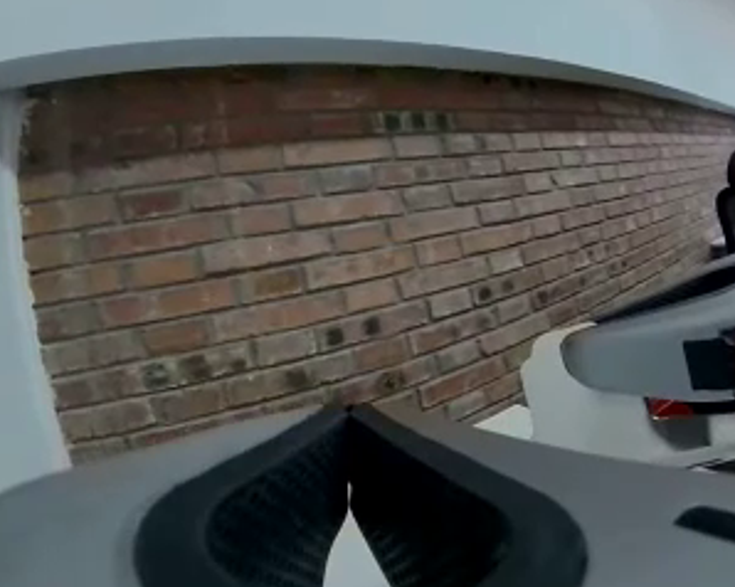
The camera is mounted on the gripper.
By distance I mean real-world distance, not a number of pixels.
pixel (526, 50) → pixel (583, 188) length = 478 mm
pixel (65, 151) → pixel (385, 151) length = 622 mm
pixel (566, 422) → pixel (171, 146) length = 678 mm
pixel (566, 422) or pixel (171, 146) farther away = pixel (171, 146)
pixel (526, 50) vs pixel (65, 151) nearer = pixel (65, 151)
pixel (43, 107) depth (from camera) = 469 mm
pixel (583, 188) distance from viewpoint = 1017 mm
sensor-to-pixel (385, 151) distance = 744 mm
